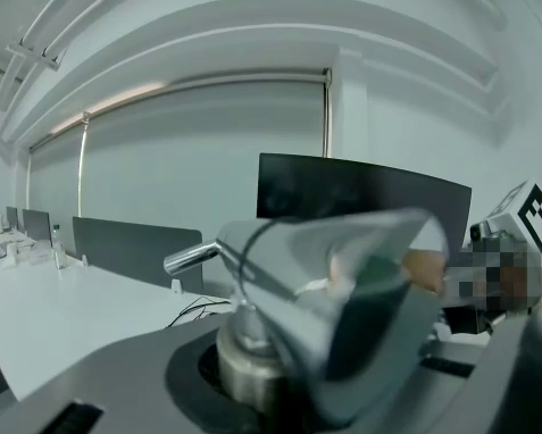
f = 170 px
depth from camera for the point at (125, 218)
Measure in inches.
Looks like 34.8 in.
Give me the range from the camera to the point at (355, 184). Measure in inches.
I'd say 13.6 in.
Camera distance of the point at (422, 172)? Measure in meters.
0.539 m from the camera.
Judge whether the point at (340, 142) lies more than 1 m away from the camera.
No.
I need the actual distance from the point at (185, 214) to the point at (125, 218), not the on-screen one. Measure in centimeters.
I'd say 47.1 cm.
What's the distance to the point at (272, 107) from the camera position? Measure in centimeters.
Roughly 76.8 cm from the viewpoint.
